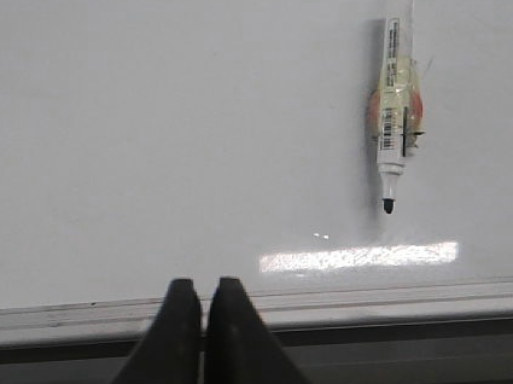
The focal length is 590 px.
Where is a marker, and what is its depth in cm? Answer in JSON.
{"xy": [395, 104], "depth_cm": 32.6}
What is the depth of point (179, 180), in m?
0.340
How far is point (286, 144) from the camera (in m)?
0.344
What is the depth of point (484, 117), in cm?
34.5
